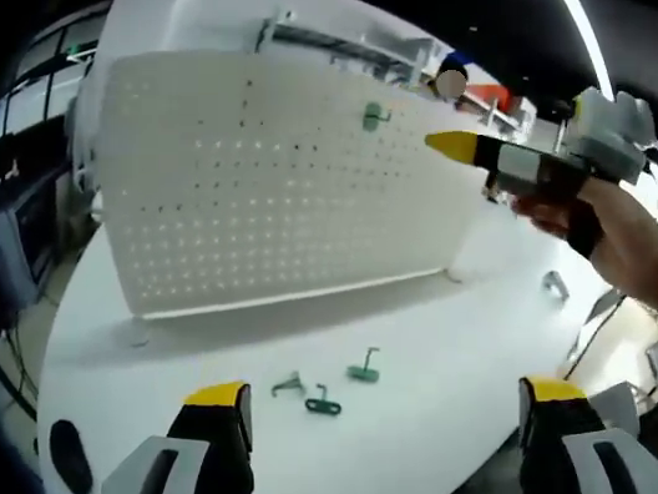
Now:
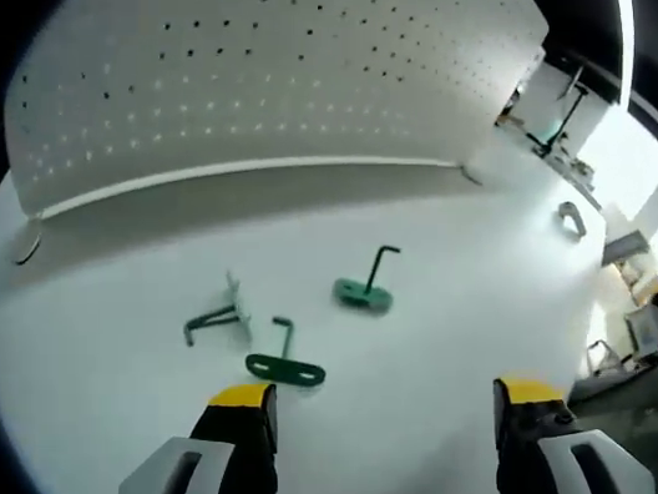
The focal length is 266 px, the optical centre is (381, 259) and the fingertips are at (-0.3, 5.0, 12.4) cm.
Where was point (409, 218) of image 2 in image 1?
[398, 323]
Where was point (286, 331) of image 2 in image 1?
[323, 390]
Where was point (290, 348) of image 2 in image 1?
[326, 398]
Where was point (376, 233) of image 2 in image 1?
[373, 337]
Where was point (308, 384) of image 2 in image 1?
[334, 414]
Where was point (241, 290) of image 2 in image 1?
[299, 371]
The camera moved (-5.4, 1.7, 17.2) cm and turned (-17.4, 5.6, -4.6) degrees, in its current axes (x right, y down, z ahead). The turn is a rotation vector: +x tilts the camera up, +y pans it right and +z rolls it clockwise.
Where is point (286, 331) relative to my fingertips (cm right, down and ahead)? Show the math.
Same point in image 1: (323, 390)
Lens distortion: too large to triangulate
Depth ≈ 15.6 cm
Right of the camera ≈ -6.0 cm
Down from the camera ≈ 4.5 cm
Offset = (right, down, depth) − fingertips = (-6.0, 4.5, 15.6) − (-0.3, 5.0, 12.4) = (-5.7, -0.5, 3.2) cm
Between the fingers? no
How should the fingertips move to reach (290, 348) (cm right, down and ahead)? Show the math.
Same point in image 1: (326, 398)
Lens distortion: too large to triangulate
Depth ≈ 15.0 cm
Right of the camera ≈ -5.6 cm
Down from the camera ≈ 5.4 cm
Offset = (right, down, depth) − fingertips = (-5.6, 5.4, 15.0) − (-0.3, 5.0, 12.4) = (-5.3, 0.4, 2.6) cm
Between the fingers? no
